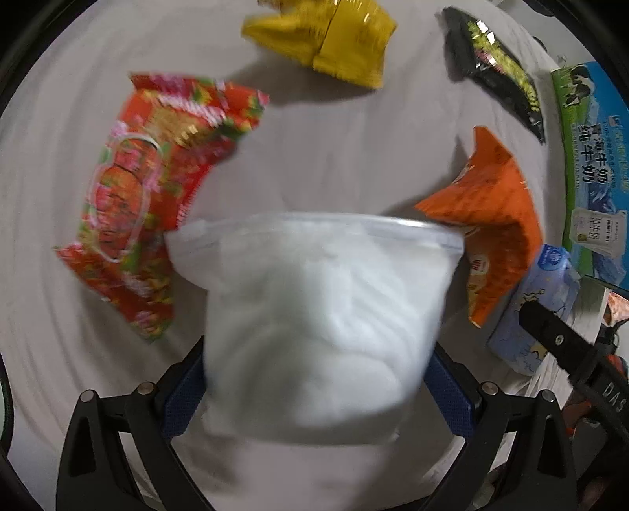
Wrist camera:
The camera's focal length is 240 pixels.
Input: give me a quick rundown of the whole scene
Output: A black gripper is reaching over a surface covered with a pale, wrinkled sheet. Several colourful packets are spread around on it, and a bag with white contents sits in the middle. There are boxes along the right side.
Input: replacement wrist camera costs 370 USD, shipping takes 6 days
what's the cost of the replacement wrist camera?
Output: 370 USD
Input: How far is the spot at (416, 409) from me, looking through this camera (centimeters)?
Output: About 15.6 cm from the camera.
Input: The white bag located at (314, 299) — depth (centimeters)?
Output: Around 8.0 cm.
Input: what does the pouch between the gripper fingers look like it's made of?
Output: It looks like thin, see-through plastic.
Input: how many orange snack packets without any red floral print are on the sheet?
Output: There is one, over on the right side.
